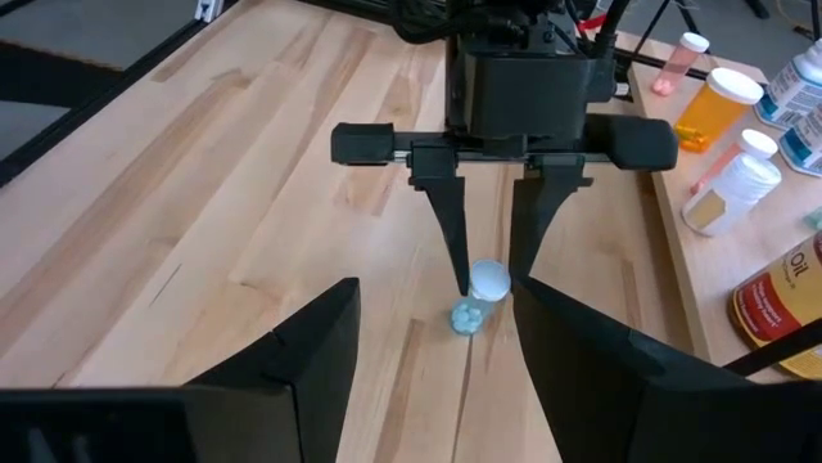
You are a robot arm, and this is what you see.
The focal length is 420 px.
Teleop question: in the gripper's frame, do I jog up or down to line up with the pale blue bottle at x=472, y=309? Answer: The gripper should go down.
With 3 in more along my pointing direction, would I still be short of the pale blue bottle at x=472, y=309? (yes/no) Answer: yes
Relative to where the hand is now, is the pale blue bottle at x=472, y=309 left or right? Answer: Pretty sure it's right.
